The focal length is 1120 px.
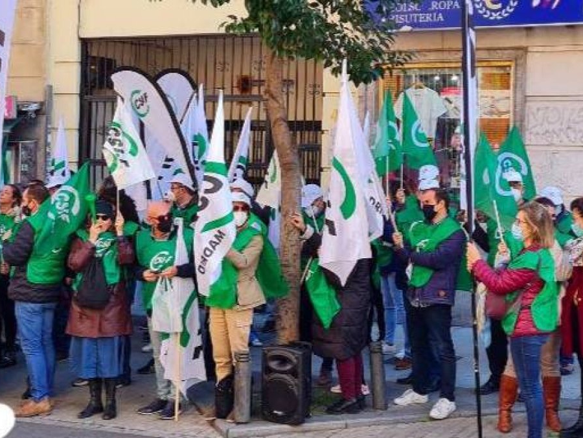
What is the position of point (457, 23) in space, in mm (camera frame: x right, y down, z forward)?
(2001, -2358, 13449)

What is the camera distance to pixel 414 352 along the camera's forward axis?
9.05m

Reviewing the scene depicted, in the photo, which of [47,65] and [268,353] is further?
[47,65]

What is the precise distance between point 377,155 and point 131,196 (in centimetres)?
239

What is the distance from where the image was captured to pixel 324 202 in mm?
11058

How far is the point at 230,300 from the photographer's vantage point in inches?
331

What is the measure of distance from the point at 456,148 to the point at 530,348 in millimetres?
6632

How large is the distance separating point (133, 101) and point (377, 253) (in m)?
3.30

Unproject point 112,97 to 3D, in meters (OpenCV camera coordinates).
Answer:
(-2.61, -1.76, 16.35)

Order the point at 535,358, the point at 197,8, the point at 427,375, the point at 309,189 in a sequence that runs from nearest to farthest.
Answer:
the point at 535,358, the point at 427,375, the point at 309,189, the point at 197,8

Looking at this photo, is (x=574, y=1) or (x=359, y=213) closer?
(x=359, y=213)

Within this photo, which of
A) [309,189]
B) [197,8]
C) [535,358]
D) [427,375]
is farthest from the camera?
[197,8]

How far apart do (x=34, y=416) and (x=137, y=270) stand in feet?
4.64

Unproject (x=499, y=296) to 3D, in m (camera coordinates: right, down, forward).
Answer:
(1.40, 0.52, 7.51)

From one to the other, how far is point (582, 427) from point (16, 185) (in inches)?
224

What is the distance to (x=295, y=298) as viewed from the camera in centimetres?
896

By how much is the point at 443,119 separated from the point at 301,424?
21.2 ft

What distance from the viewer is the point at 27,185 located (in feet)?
31.6

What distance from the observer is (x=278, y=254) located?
9.36 m

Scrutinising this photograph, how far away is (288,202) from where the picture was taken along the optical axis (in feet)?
29.6

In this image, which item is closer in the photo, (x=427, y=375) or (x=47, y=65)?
(x=427, y=375)

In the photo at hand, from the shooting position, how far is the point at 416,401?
29.5 ft

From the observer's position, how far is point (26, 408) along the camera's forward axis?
29.3ft
